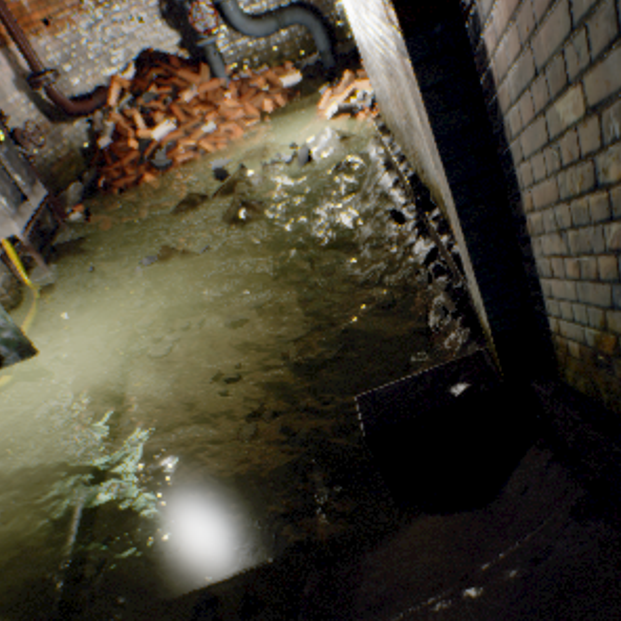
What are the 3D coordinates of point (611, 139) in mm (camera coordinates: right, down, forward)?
(668, -376, 1454)

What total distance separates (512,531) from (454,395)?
0.90 metres

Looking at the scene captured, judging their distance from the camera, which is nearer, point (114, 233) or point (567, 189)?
point (567, 189)

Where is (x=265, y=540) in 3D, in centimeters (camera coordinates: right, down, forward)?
(-27, 143, 412)

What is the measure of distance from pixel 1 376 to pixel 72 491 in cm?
202

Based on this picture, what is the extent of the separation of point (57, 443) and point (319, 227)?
3137mm

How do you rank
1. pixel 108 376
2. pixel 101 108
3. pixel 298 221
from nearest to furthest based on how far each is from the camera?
1. pixel 108 376
2. pixel 298 221
3. pixel 101 108

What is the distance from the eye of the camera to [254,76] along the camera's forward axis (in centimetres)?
1154

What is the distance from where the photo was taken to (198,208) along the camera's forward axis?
328 inches

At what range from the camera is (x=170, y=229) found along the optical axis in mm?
8396

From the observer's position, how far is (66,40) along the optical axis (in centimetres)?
1052

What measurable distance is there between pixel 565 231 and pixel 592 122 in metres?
0.56

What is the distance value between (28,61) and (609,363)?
30.6 ft

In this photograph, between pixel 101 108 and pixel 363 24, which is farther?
pixel 101 108

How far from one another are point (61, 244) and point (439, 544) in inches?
276

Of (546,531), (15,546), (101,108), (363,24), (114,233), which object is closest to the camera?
(546,531)

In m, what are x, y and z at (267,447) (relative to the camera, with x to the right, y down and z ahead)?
(-0.29, 1.01, 4.88)

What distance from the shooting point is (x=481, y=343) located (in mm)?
4123

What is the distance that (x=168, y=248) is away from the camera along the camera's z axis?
24.1 ft

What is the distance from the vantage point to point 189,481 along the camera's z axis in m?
4.91

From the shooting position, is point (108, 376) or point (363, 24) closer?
point (363, 24)

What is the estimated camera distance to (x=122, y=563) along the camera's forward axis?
447 centimetres

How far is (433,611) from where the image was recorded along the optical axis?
7.50ft
